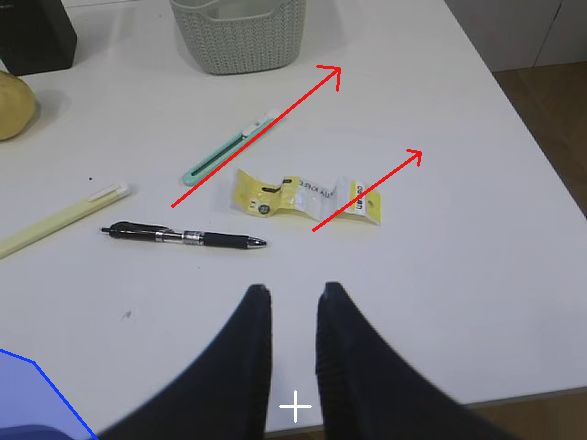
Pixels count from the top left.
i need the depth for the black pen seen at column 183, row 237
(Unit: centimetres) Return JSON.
{"value_cm": 39}
